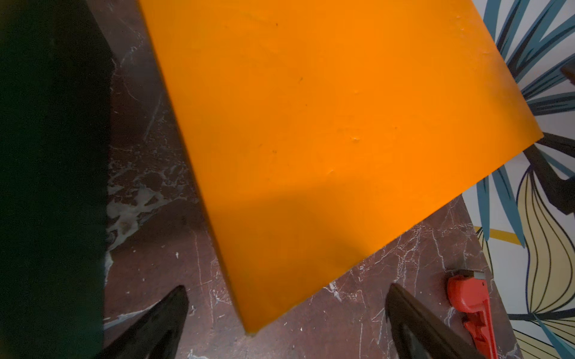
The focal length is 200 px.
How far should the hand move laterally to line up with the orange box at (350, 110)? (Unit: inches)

1.5 in right

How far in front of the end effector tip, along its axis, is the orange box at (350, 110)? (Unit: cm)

6.6 cm

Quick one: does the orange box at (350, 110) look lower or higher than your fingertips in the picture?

higher

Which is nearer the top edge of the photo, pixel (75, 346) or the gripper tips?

the gripper tips

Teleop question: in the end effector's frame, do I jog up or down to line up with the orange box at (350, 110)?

up

